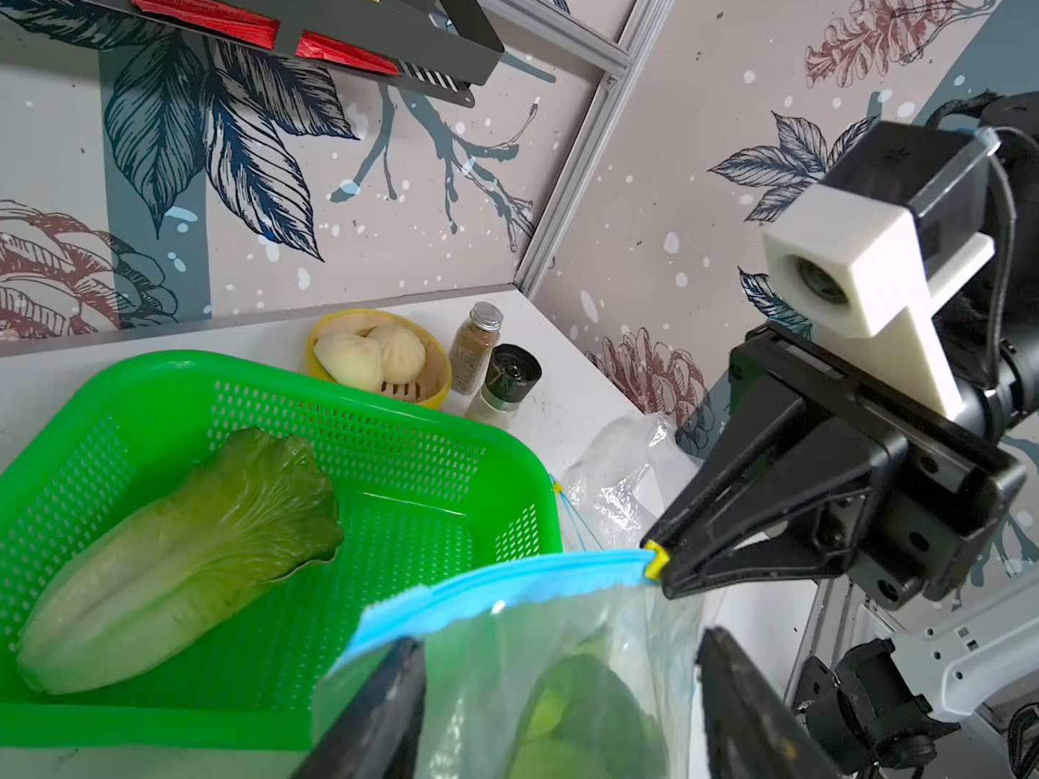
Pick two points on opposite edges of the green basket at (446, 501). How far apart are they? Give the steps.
Actual size ≈ 27.7 cm
Edges: (214, 747), (217, 354)
Size in the image = √((217 − 214)² + (747 − 354)²) = 393 px
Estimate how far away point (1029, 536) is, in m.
0.65
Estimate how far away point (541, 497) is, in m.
0.47
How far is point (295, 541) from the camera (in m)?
0.34
